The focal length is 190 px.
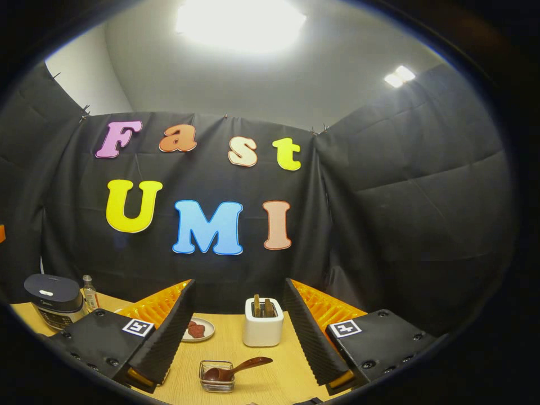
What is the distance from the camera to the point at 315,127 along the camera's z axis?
5.568 ft

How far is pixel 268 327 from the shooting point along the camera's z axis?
1.421 feet

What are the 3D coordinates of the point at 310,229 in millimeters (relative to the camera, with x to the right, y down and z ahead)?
(264, 194, 1144)

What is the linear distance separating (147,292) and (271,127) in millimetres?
1515

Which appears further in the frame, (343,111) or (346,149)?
(343,111)

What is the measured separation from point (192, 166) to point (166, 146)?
0.803ft

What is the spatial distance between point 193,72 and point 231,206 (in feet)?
7.429

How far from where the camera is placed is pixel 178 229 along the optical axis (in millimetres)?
841

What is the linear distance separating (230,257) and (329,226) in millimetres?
685

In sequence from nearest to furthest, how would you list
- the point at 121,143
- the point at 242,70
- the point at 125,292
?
the point at 125,292 < the point at 121,143 < the point at 242,70

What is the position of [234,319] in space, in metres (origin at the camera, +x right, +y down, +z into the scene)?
(-0.143, 0.616, 0.666)

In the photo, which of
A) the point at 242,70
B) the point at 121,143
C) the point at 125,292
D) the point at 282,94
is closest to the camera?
the point at 125,292

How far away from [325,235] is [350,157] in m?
0.609

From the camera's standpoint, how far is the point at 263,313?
49.0 cm

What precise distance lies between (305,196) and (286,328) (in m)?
0.911

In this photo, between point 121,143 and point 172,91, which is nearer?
point 121,143

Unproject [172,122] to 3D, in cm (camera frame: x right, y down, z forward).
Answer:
(-64.5, -64.1, 100.4)

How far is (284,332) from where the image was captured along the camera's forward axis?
548 millimetres

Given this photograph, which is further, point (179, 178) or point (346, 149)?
point (346, 149)

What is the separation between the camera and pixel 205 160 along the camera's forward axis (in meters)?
1.005

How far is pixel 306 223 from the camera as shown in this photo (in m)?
1.143

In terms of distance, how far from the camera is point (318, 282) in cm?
105.8

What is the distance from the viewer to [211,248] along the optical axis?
884mm
